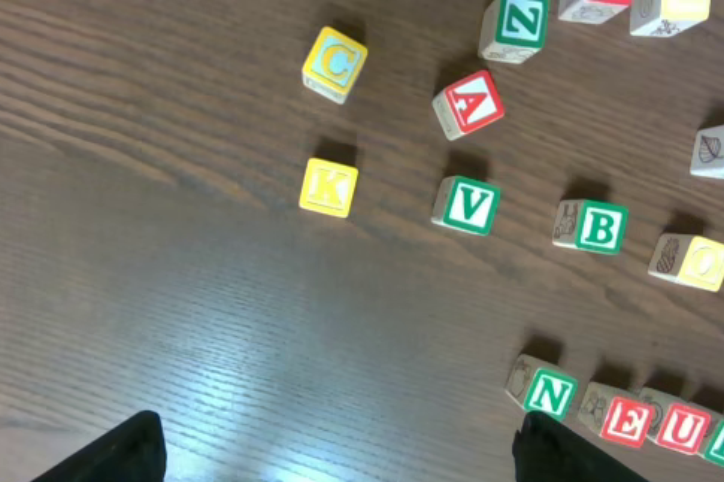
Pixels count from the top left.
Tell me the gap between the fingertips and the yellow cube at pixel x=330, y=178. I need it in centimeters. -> approximately 21.1 cm
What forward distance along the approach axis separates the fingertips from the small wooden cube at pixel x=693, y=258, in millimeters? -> approximately 206 mm
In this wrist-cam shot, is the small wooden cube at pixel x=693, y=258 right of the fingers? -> yes
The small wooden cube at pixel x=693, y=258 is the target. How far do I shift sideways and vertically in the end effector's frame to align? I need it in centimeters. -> right by 22.6 cm, down by 5.6 cm
